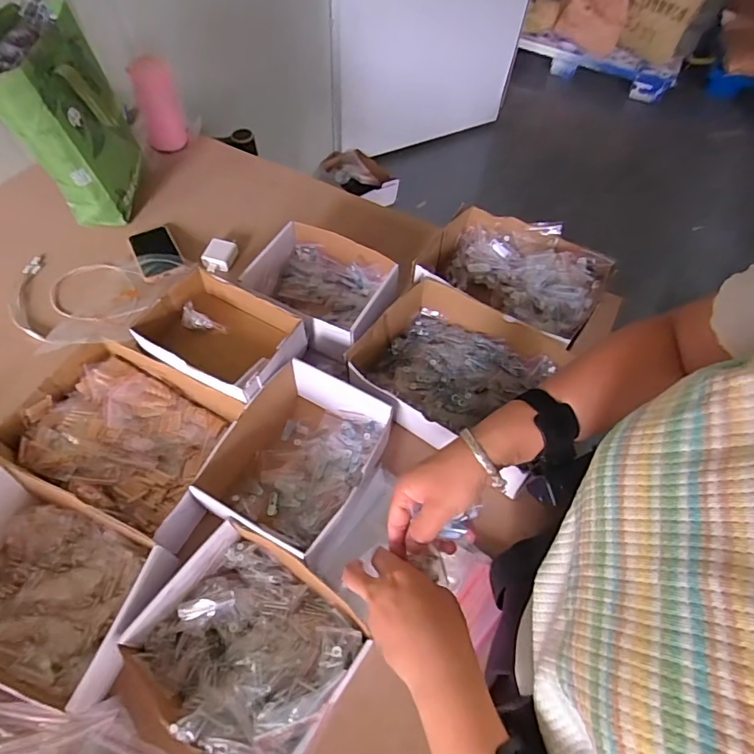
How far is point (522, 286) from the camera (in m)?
0.79
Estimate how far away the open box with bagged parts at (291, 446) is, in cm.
67.2
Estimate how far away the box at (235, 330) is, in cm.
73.6
